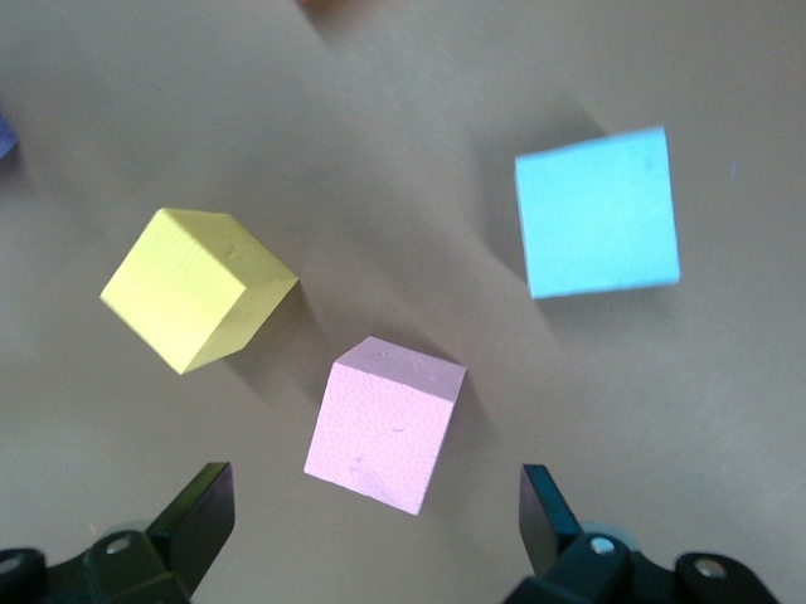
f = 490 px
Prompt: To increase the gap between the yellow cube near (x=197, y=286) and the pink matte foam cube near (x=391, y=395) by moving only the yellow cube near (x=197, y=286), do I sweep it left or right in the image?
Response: left

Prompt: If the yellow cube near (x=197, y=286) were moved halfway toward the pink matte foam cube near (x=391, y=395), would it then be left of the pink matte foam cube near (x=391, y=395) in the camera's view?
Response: yes

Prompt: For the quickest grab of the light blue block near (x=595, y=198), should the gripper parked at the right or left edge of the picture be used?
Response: right

